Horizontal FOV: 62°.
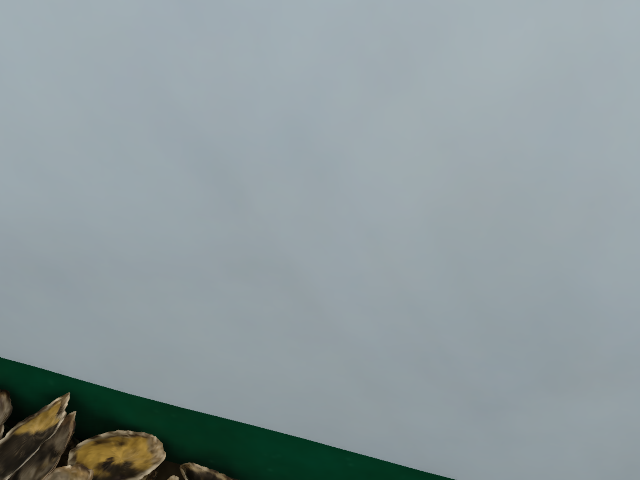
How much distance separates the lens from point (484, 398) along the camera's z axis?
0.509 metres

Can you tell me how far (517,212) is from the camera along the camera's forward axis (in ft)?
1.255

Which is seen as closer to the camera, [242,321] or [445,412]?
[242,321]

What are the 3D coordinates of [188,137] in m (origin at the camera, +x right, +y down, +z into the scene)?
(-0.096, -0.075, 0.387)

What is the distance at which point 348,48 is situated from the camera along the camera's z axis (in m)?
0.331

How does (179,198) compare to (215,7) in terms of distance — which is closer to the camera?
(215,7)

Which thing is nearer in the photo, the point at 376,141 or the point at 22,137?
the point at 376,141

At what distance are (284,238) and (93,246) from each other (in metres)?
0.175

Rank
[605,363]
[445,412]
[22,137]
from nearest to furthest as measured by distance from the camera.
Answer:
1. [22,137]
2. [605,363]
3. [445,412]

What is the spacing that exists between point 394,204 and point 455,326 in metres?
0.135

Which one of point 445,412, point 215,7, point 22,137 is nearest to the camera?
point 215,7

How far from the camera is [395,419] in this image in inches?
21.63

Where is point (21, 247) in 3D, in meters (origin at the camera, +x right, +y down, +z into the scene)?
(-0.271, 0.007, 0.481)

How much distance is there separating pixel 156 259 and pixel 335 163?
190mm

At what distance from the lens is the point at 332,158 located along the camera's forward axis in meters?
0.379

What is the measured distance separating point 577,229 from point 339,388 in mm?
274

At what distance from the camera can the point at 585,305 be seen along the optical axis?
1.390 feet

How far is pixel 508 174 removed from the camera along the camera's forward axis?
36.6 cm

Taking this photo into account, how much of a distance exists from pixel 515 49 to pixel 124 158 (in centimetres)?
28.6

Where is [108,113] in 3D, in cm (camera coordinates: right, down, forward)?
(-15.4, -9.2, 38.5)

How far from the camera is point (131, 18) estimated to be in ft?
1.118

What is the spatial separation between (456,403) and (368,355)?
105 millimetres

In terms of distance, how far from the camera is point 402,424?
0.553m
